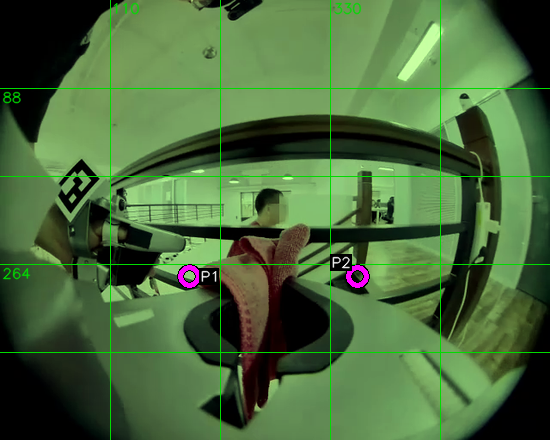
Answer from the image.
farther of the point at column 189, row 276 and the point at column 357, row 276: point at column 189, row 276
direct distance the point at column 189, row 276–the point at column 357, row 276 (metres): 2.50
